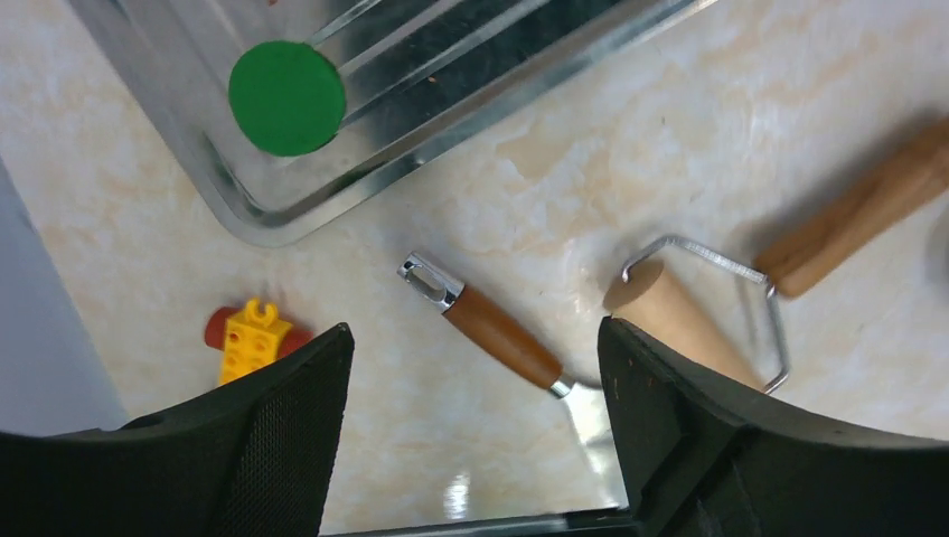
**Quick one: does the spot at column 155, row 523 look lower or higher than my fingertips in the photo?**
lower

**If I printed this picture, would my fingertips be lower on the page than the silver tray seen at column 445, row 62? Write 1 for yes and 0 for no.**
1

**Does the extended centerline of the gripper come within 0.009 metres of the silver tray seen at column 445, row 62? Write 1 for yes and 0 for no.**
0

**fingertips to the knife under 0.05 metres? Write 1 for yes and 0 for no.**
0

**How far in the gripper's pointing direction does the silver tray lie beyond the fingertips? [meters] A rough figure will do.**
0.17

